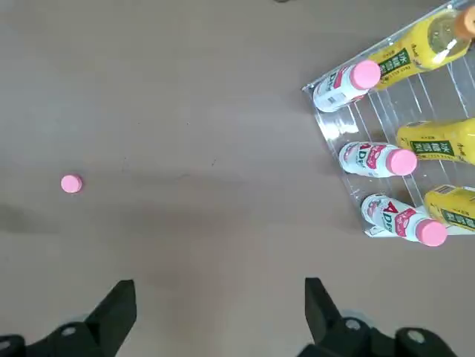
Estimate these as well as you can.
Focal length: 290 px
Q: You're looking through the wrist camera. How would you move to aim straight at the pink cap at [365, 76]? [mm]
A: 186 mm right / 170 mm up
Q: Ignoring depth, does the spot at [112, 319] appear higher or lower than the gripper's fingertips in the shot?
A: lower
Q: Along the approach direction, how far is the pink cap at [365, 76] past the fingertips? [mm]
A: 266 mm
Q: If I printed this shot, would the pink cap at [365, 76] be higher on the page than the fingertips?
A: yes
